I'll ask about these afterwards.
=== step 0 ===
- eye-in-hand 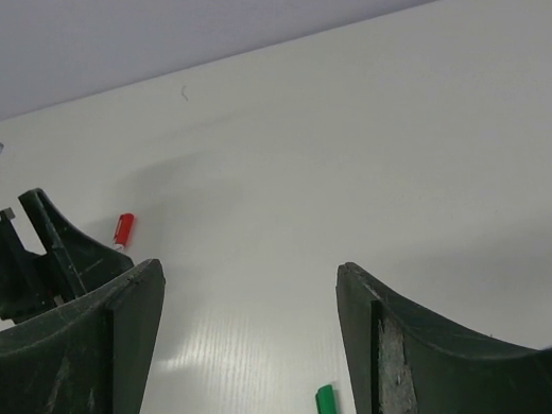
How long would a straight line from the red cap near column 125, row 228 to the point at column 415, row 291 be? around 30.9 centimetres
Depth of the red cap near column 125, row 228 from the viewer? around 46.0 centimetres
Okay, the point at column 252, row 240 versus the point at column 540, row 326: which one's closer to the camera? the point at column 540, row 326
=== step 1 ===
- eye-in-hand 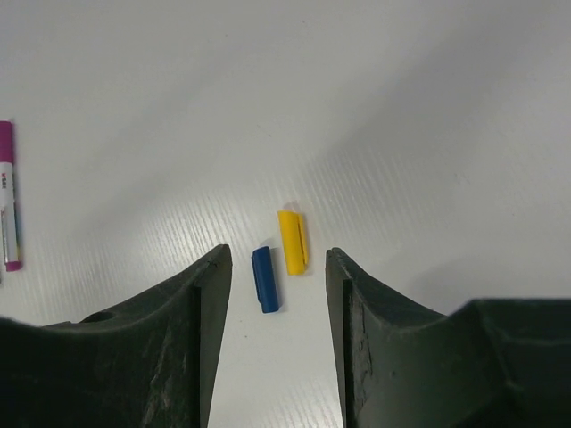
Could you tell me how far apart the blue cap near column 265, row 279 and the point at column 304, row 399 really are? around 7.8 centimetres
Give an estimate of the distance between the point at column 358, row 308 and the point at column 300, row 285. around 14.6 centimetres
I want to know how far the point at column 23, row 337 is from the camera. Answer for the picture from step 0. around 7.9 centimetres
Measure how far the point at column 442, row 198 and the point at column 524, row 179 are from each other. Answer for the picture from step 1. around 4.3 centimetres
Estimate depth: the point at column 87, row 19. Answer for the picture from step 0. around 55.8 centimetres
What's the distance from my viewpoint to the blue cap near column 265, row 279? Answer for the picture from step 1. around 22.5 centimetres
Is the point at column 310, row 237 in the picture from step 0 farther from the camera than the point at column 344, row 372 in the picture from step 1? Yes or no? yes
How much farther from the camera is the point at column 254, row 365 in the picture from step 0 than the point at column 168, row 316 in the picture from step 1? 25.8 centimetres
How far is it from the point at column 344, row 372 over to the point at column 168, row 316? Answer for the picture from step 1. around 5.3 centimetres
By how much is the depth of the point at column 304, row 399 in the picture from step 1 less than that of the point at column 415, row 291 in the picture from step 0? 11.4 centimetres
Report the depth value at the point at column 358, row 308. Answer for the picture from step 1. around 8.2 centimetres
